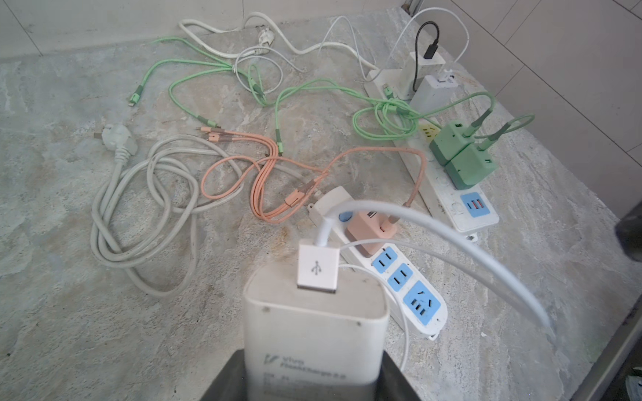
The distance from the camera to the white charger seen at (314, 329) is 68 mm.
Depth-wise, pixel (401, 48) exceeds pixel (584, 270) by 181 mm.
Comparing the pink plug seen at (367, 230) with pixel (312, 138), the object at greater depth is pixel (312, 138).
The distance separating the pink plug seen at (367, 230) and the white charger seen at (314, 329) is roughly 206 mm.
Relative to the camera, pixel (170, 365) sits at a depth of 209 mm.
